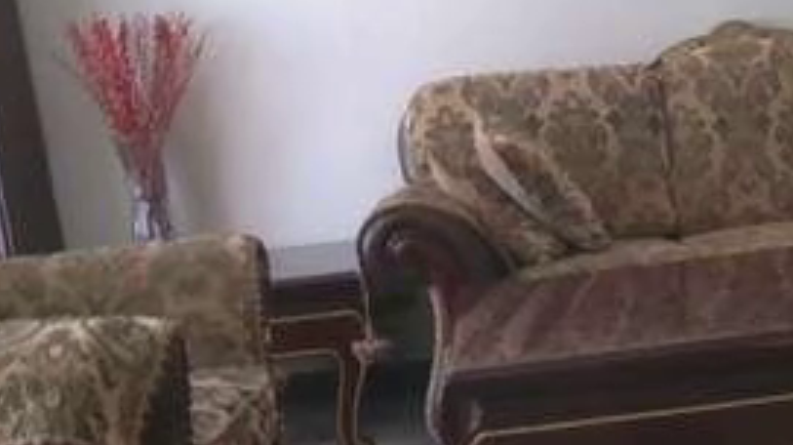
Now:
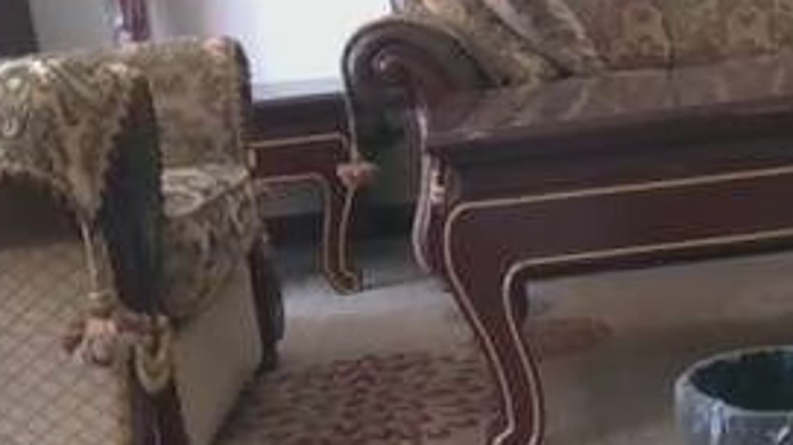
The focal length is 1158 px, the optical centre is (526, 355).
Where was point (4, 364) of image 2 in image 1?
out of view
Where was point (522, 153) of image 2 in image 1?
[542, 385]
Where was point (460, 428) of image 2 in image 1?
out of view
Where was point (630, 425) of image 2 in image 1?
out of view
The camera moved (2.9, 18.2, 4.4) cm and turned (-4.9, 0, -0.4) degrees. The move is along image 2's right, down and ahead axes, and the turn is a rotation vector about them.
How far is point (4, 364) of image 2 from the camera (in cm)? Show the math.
In image 1: out of view, so can't triangulate
Estimated depth ≈ 146.9 cm
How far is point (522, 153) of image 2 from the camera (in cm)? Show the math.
In image 1: (542, 385)
Lens distortion: small
With the camera's turn undone = (542, 385) rotated by (4.9, 0, 0.4) degrees = (542, 286)
Parallax in y = 286 - 153 = 133 px
Pixels from centre = 286 - 355 = -69 px
Depth = (focal length × move down - pixels from centre × move ahead) / parallax = (1158 × 18.2 - (-69) × 4.4) / 133 = (21075.6 - (-303.6)) / 133 = 21379.2 / 133 = 160.7 cm
